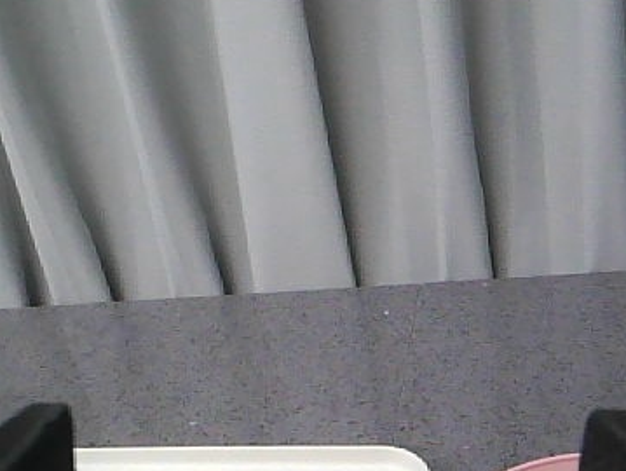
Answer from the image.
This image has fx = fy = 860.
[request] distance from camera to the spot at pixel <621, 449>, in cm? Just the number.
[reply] 10.3
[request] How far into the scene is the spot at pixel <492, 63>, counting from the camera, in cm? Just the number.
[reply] 71.6
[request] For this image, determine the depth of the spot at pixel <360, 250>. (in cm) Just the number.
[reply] 80.8
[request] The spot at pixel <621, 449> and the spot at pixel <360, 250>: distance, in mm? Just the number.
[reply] 706
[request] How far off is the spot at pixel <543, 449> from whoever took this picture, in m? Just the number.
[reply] 0.557
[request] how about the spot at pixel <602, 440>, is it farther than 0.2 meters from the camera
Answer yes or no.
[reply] no
